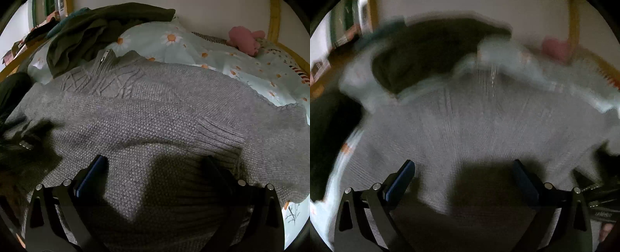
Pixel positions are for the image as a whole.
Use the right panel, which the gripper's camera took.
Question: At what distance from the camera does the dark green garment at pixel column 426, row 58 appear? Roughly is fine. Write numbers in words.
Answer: Two hundred thirty-six millimetres.

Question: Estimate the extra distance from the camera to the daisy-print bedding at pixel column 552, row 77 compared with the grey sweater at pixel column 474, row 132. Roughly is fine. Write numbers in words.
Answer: One hundred thirty-eight millimetres.

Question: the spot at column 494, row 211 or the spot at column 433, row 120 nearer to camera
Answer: The spot at column 494, row 211.

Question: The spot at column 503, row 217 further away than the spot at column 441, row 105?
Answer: No.

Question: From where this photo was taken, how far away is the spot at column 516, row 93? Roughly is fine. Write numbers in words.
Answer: One hundred ninety-eight millimetres.

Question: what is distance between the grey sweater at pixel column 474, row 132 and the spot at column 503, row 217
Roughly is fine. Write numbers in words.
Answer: One hundred six millimetres.

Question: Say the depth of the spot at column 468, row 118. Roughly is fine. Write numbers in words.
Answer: One hundred sixty-nine millimetres.

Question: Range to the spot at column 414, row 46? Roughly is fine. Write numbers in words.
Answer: Two hundred fifteen millimetres.

